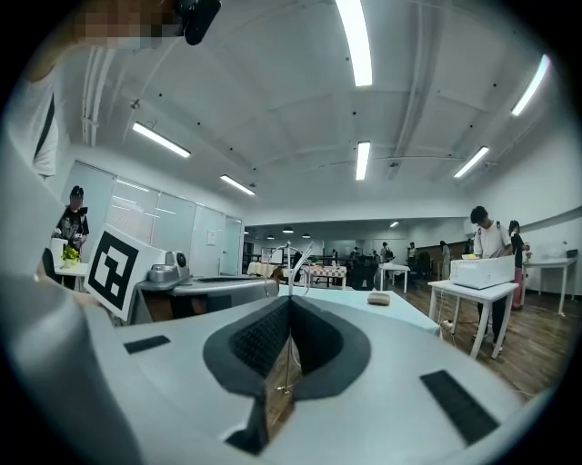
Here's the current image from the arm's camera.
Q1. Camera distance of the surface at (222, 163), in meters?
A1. 3.48

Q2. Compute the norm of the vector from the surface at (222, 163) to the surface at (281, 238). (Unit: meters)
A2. 3.56

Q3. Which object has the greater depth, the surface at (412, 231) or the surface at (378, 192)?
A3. surface at (412, 231)

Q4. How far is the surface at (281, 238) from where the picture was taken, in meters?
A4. 5.76

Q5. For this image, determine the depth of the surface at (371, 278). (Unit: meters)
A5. 2.43

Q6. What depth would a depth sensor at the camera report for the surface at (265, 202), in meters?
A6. 5.00

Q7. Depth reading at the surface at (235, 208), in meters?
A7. 4.81

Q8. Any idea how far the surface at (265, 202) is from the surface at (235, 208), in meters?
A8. 1.09

